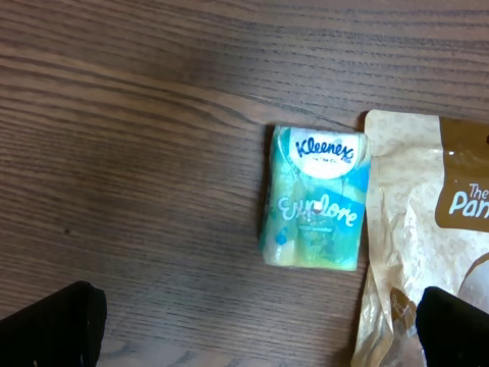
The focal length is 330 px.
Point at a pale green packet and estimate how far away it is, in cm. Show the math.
Pixel: (319, 158)
Opposite edges: (307, 267), (323, 132)
Apparent size = √((323 - 307)² + (267 - 132)²) = 136 px
Physical size ≈ 7.2 cm
Distance from the camera = focal length · physical size / apparent size = 330 · 7.2 / 136 = 17.5 cm
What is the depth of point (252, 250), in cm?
20.3
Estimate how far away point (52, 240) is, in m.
0.193
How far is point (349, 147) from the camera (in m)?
0.170
